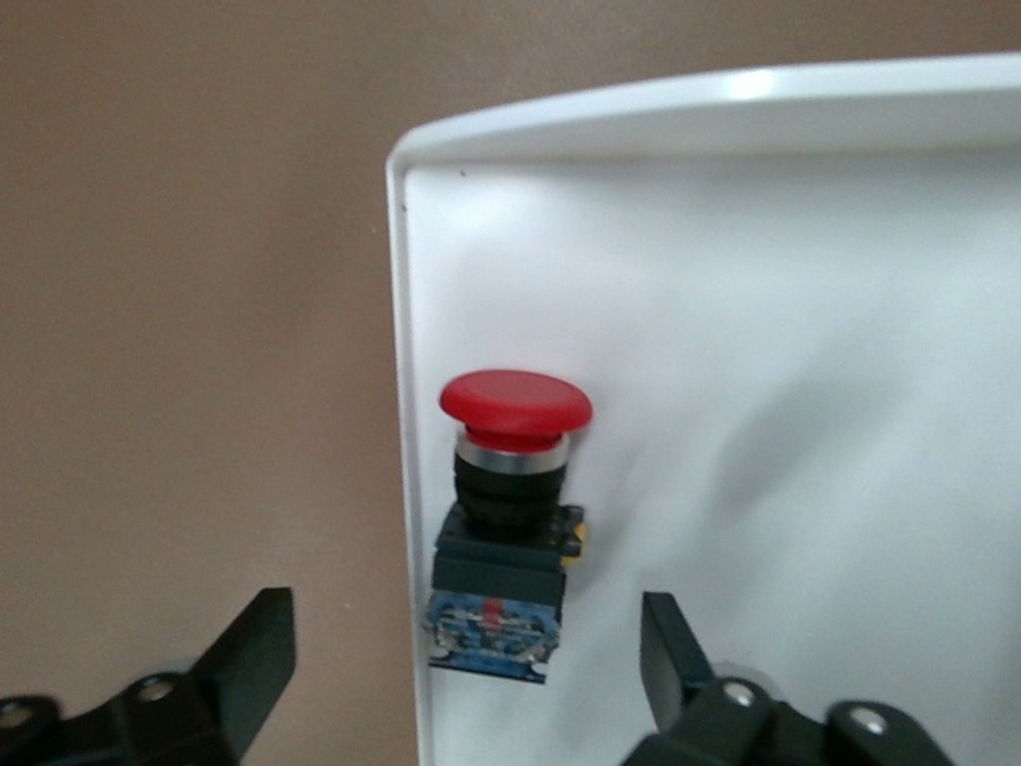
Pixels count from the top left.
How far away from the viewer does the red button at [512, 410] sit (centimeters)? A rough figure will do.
20cm, roughly.
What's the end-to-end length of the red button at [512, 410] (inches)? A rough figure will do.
My estimate is 2in.
